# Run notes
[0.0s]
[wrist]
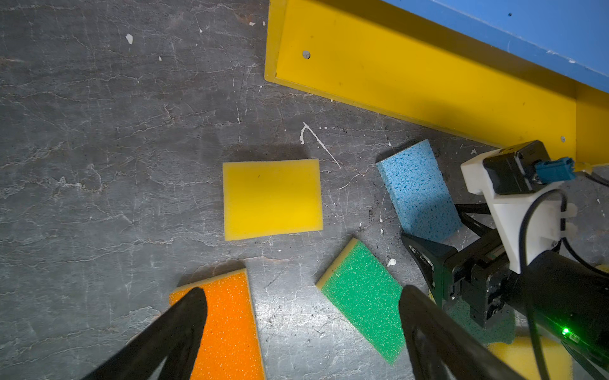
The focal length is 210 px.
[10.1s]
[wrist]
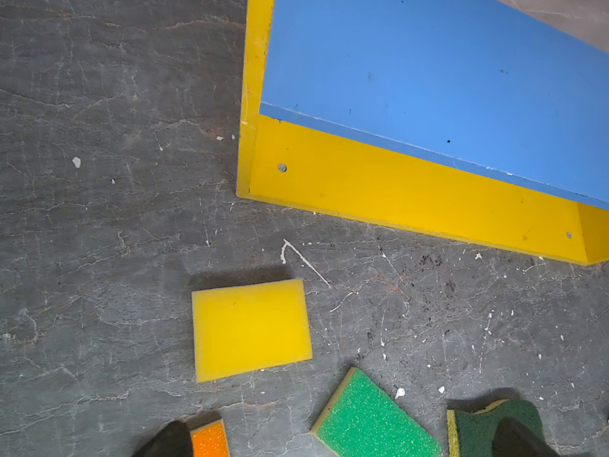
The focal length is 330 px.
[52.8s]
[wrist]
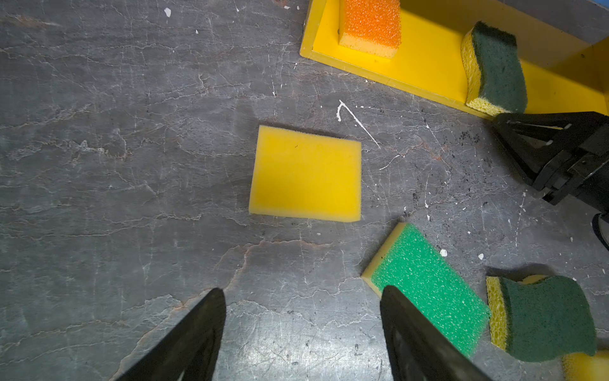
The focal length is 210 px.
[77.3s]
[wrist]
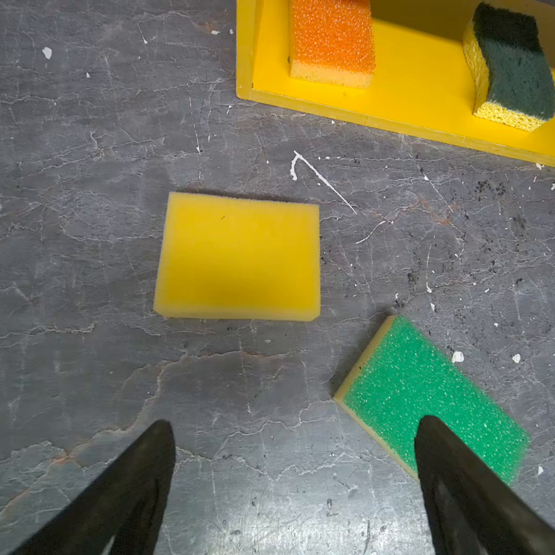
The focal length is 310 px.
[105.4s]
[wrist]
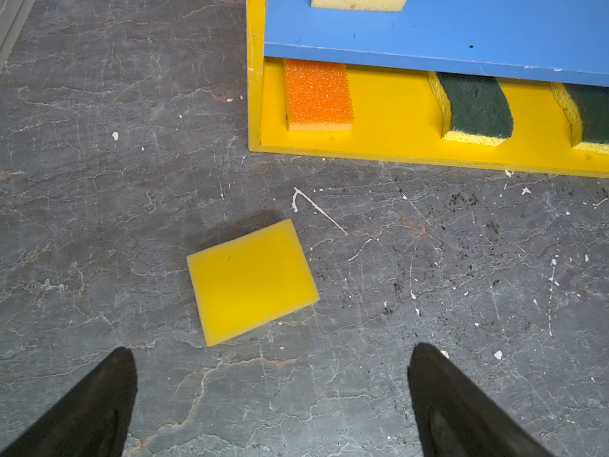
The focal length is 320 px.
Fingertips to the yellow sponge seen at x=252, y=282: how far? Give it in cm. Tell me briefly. 18.1 cm, roughly.
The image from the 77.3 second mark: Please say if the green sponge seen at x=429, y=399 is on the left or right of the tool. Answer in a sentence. The answer is right.
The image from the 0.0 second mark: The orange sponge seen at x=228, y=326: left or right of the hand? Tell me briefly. Hmm, left.
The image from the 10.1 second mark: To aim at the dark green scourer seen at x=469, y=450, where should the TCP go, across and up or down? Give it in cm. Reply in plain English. 12.9 cm to the right and 22.3 cm down in the gripper frame.
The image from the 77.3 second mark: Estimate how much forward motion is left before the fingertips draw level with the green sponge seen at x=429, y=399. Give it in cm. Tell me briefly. 8.1 cm.
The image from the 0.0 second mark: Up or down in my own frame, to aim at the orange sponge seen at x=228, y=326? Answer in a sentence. Camera frame says down.
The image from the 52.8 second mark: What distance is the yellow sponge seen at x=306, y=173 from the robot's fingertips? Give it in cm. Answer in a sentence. It's 11.0 cm.
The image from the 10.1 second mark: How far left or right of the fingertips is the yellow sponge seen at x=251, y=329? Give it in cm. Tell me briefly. 7.9 cm to the left.
